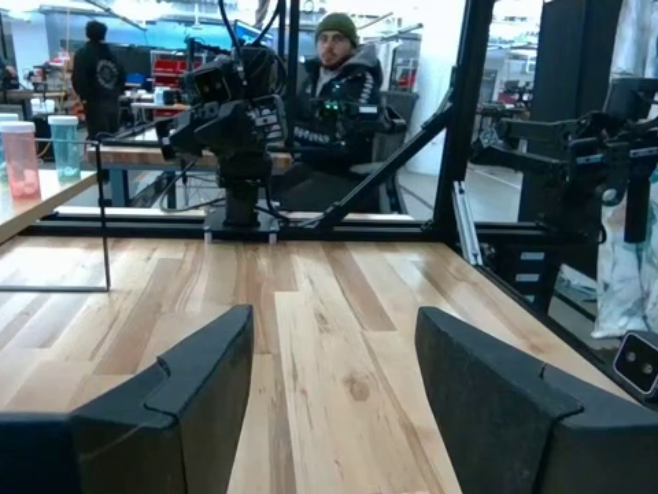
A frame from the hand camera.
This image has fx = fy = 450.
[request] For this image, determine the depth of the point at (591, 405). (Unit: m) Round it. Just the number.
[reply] 0.06
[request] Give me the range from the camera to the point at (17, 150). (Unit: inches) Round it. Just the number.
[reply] 14
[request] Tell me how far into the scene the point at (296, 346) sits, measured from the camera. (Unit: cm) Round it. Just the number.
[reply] 46
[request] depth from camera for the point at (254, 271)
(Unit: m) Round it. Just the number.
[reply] 0.63
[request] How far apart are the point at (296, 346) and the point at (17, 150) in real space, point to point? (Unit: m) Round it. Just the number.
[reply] 0.31
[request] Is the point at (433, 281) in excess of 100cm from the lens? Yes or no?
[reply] No
